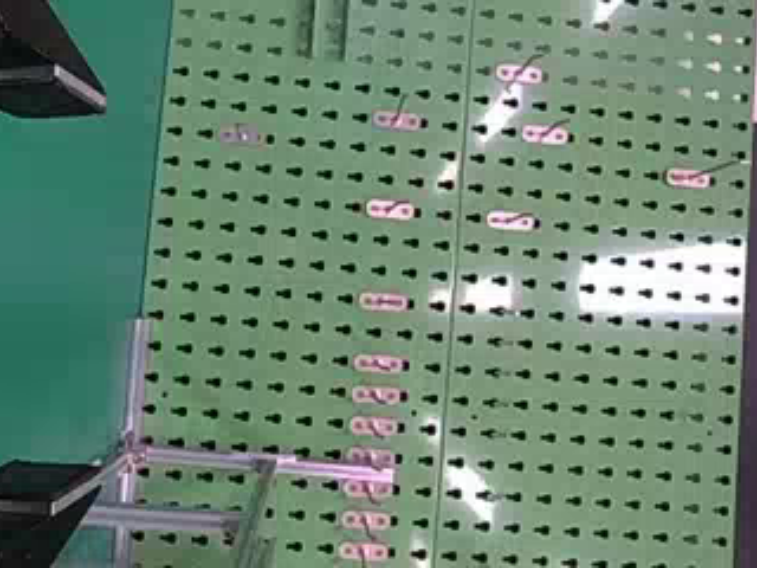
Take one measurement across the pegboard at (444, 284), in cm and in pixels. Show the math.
Physical span ~ 98.1 cm
Opposite edges: (147, 284), (741, 284)
Apparent span = 741 - 147 = 594 px
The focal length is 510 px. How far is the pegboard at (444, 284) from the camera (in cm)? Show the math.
Distance = focal length * physical span / apparent span = 510 * 98.1 / 594 = 84.2 cm
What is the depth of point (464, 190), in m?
0.83
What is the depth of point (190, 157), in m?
0.82
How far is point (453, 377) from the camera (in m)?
0.82
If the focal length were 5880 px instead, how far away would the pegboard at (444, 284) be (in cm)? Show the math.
Distance = focal length * physical span / apparent span = 5880 * 98.1 / 594 = 971.1 cm
